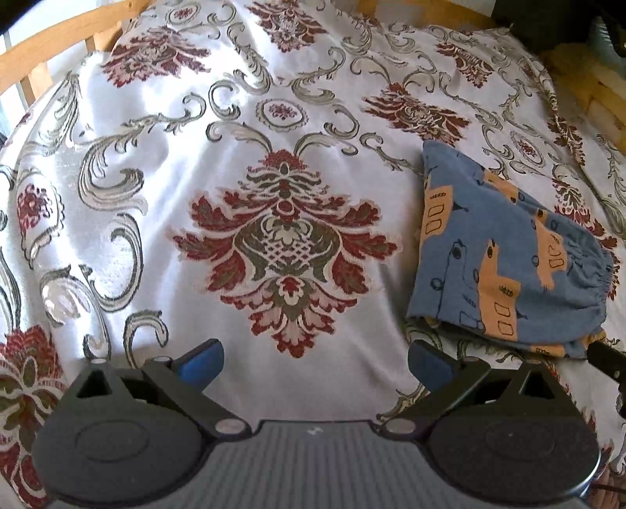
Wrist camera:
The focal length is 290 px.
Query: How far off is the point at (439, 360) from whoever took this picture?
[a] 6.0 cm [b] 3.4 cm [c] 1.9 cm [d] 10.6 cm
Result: [d]
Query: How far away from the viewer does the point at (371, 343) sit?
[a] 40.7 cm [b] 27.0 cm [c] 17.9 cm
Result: [c]
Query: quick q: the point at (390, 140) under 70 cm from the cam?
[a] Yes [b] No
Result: [a]
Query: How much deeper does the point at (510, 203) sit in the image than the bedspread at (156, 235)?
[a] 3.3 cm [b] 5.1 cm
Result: [a]
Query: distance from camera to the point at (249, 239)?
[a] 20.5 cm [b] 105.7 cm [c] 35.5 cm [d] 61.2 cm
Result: [a]
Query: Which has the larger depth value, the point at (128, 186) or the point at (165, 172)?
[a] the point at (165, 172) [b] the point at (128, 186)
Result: [a]
